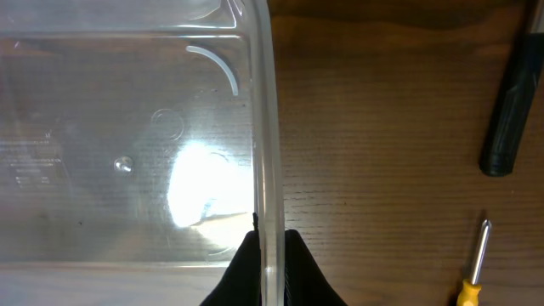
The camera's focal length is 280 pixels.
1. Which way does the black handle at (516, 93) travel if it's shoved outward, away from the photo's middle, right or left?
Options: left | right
right
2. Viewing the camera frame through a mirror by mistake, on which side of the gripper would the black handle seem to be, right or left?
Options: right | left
left
